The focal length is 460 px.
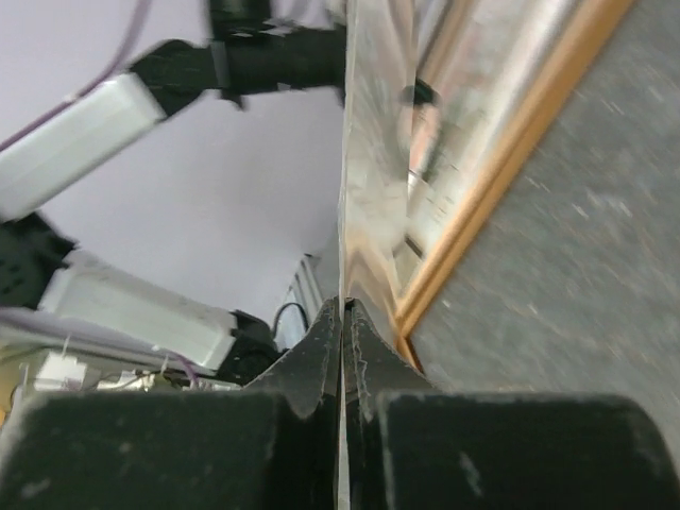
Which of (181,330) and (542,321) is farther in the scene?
(181,330)

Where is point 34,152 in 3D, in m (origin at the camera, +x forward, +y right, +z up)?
(0.425, -0.281, 0.094)

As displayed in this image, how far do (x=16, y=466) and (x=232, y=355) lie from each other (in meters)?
0.53

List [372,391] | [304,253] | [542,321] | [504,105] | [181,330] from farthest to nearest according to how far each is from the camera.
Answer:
1. [304,253]
2. [181,330]
3. [504,105]
4. [542,321]
5. [372,391]

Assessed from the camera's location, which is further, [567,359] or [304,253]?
[304,253]

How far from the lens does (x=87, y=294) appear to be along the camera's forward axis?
476 mm

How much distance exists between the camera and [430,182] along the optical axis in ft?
1.69

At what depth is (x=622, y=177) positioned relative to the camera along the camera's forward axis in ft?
0.95

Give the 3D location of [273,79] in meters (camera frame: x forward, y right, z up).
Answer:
(0.447, -0.064, 0.171)

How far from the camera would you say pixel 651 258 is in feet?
0.84

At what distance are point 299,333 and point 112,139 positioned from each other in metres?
0.44

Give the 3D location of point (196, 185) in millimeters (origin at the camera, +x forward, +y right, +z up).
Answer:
(786, -244, 118)

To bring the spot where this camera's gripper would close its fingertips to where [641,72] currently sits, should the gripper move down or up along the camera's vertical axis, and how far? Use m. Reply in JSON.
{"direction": "up", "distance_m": 0.139}

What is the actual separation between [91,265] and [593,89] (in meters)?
0.49

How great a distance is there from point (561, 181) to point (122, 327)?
452mm

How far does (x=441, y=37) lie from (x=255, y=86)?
29.4cm

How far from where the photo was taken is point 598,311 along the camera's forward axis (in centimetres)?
27.9

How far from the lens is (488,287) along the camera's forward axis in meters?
0.38

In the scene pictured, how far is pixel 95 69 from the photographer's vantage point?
68.2 centimetres

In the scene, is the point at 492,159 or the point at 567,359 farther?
the point at 492,159

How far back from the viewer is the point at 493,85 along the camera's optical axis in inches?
18.03

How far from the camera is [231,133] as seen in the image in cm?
76.0

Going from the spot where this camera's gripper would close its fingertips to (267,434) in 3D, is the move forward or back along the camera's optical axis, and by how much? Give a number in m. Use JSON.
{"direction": "back", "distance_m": 0.117}

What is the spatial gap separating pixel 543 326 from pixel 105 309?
42.6 cm

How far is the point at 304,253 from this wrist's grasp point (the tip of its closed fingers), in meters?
0.74

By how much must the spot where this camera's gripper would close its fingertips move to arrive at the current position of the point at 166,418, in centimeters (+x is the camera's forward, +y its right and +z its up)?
(-11.7, -1.3, 0.6)

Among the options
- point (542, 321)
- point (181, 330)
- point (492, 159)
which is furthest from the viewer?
point (181, 330)
